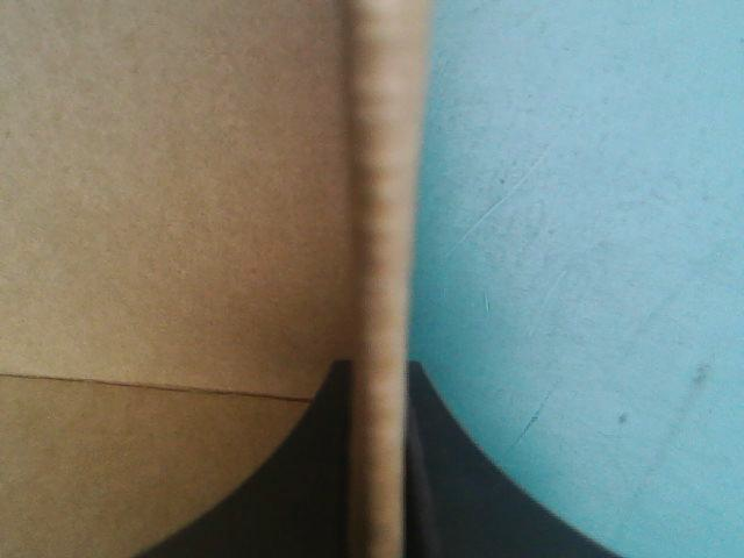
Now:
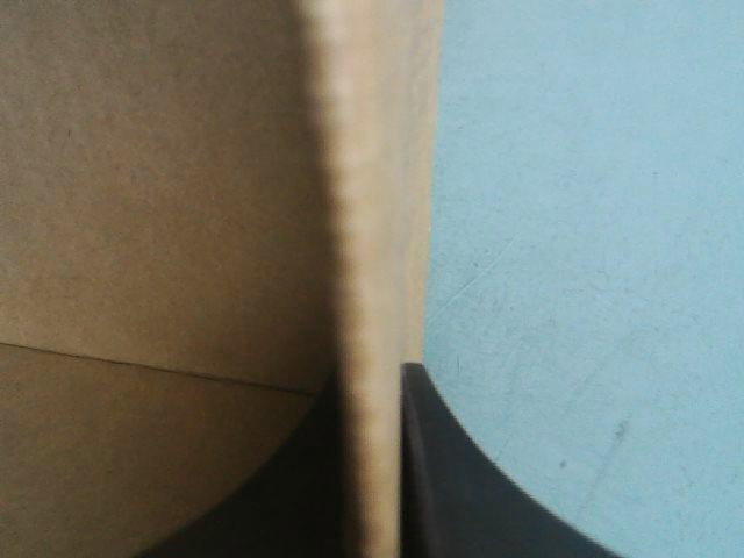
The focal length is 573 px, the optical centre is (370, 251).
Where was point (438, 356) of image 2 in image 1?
[460, 295]
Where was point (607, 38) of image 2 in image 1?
out of view
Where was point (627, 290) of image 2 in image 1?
[705, 197]
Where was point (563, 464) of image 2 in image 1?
[623, 418]
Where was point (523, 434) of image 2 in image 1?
[571, 383]
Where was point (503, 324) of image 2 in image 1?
[541, 252]
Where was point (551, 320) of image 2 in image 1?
[603, 242]
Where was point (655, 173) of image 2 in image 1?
[740, 41]
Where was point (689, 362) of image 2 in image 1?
out of view
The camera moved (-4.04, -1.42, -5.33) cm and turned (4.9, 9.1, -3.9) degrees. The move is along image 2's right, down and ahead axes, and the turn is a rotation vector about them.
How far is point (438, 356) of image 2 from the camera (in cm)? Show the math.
Match in image 1: (460, 295)
Lens distortion: small
Without the rotation = (460, 295) rotated by (-4.9, -9.1, 3.9) degrees = (364, 347)
Parallax in x = 364 - 438 = -74 px
Pixels from centre = 364 - 370 = -6 px
Depth = (focal length * move right - pixels from centre * move ahead) / parallax = (573 * (-4.04) - (-6) * (-5.33)) / (-74) = (-2314.92 - 31.98) / (-74) = -2346.9 / (-74) = 31.7 cm
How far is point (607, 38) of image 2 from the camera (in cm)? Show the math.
Match in image 1: out of view, so can't triangulate
Depth ≈ 34.4 cm
